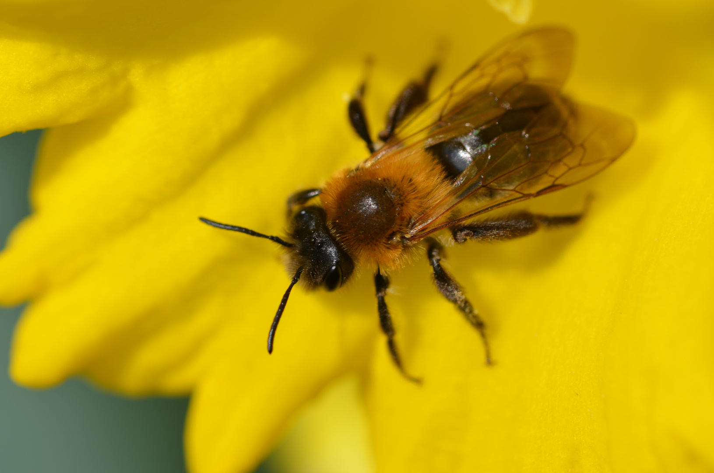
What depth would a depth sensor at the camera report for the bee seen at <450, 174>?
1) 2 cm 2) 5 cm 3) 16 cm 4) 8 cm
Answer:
2
